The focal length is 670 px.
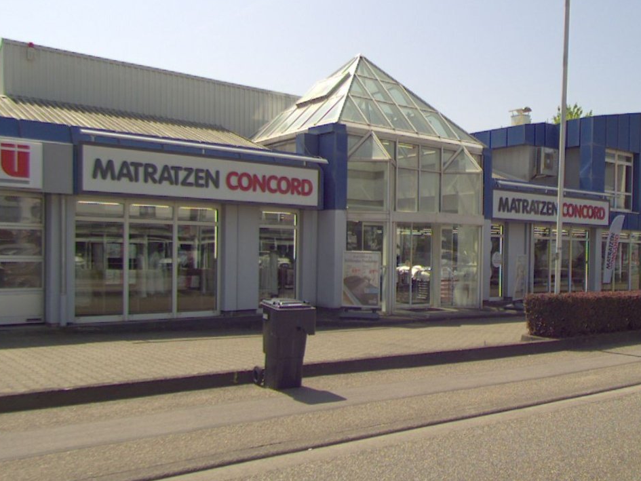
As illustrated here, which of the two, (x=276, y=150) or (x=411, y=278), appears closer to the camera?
(x=276, y=150)

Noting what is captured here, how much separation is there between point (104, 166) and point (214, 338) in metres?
4.19

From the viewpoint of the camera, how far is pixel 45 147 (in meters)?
13.3

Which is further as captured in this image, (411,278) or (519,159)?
(519,159)

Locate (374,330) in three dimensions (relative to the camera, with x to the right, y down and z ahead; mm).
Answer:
(1143, 1787, 13809)

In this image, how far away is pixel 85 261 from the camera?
1565 centimetres

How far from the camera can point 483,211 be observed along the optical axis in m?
18.5

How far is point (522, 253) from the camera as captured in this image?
61.4 feet

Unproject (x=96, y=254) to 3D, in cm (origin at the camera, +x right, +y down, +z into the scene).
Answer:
(-480, 30, 1540)

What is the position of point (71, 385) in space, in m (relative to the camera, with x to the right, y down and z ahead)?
(-2.63, 1.50, 7.58)

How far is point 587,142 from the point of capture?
23797mm

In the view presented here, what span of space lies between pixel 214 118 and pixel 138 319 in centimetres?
840

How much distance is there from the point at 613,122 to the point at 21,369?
22.1 m

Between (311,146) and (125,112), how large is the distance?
587cm

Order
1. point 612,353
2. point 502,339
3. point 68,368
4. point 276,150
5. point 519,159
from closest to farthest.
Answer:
1. point 68,368
2. point 612,353
3. point 502,339
4. point 276,150
5. point 519,159

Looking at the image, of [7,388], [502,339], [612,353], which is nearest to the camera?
[7,388]

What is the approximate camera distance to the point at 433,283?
743 inches

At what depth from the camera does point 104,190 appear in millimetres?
13800

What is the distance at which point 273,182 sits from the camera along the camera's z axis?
1584 cm

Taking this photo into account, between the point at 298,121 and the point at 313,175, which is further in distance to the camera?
the point at 298,121

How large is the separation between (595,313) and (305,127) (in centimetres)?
926

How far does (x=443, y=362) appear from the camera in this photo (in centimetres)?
911

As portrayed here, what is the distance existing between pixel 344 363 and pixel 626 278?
981 inches
